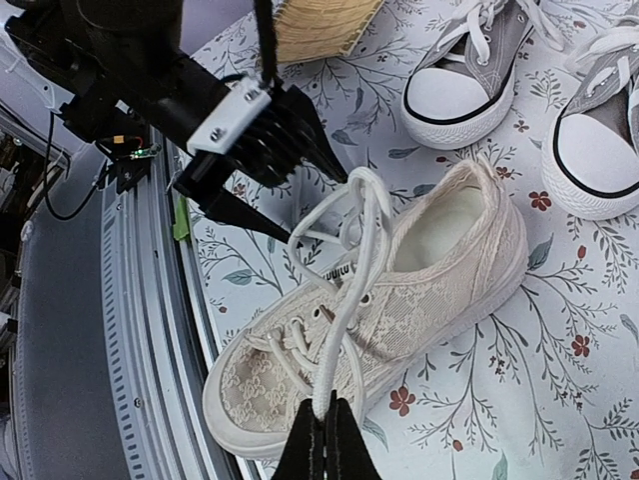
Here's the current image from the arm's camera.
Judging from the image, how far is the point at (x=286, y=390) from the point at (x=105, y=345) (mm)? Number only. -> 285
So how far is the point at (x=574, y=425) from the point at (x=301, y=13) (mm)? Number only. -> 530
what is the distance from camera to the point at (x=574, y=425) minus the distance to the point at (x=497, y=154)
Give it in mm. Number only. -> -89
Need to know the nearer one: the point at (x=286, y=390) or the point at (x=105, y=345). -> point at (x=286, y=390)
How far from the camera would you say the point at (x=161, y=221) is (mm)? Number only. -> 377
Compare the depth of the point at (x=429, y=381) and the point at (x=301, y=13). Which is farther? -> point at (x=301, y=13)
